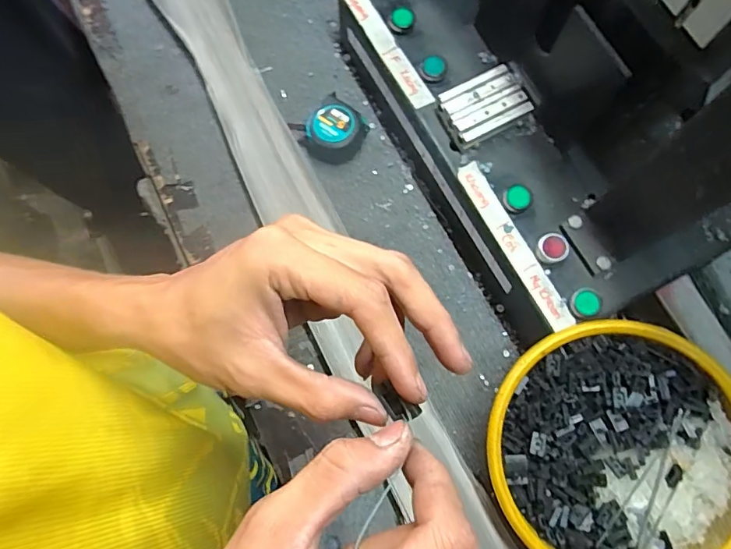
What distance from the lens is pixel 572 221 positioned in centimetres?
48.5

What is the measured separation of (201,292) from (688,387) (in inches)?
17.64

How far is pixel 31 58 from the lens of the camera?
78.0 cm

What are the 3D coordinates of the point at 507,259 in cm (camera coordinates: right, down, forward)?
(14.1, -1.5, 48.8)

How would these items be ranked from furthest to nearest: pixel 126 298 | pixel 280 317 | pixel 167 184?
1. pixel 167 184
2. pixel 126 298
3. pixel 280 317

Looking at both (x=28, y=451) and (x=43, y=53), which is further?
(x=43, y=53)

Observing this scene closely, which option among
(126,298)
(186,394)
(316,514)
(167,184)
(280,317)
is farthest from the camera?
(167,184)

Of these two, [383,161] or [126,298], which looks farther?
[383,161]

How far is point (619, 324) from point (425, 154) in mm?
269

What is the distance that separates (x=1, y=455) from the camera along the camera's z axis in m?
0.217

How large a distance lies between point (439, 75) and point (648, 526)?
0.483 meters

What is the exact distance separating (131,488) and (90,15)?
2.094 ft

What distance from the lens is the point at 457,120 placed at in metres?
0.497

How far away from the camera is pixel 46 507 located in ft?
0.744

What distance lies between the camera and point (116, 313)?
0.779ft

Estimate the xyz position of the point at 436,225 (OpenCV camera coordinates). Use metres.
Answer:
(0.084, -0.057, 0.580)

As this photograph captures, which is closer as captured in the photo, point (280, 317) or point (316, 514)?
point (316, 514)

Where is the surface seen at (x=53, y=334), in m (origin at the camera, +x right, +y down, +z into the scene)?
(-0.164, 0.031, 0.258)

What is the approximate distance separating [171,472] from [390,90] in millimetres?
436

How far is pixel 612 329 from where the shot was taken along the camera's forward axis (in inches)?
18.08

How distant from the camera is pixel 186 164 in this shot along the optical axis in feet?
1.963

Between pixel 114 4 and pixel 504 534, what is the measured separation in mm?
793

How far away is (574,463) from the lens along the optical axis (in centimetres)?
45.7
